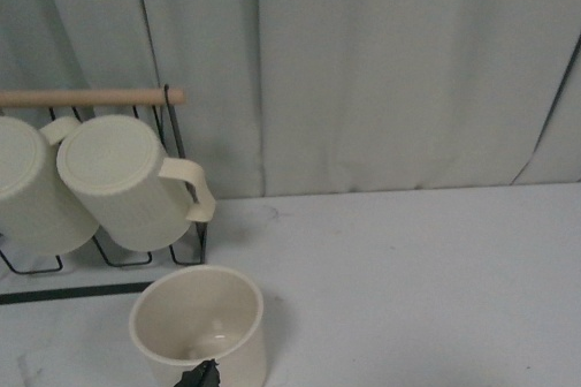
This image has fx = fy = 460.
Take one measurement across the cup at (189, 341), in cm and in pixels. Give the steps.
Real size ≈ 8.7 cm
Edges: (134, 344), (263, 337)
Size in pixels = √((263 − 134)² + (344 − 337)²) = 129 px
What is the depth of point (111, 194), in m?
0.333
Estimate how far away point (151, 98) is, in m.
0.382
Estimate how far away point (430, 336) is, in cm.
44.1
